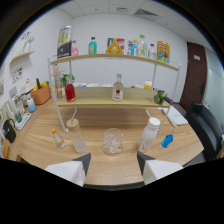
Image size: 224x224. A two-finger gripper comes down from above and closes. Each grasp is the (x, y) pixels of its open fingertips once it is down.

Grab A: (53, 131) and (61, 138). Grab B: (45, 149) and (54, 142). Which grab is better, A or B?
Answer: A

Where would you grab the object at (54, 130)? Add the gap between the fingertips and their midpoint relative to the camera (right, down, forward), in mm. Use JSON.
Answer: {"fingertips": [[50, 139], [62, 132]], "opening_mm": 57, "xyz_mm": [-214, 91, 277]}

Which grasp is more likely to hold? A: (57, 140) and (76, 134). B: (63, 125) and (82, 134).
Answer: B

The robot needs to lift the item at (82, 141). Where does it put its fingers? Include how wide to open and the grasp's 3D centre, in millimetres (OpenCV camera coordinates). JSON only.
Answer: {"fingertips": [[65, 131], [83, 126]], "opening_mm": 60, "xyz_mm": [-115, 49, 244]}

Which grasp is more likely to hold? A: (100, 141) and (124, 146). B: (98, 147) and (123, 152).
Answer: A

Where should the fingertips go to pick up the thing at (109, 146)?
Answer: [[100, 142], [125, 144]]

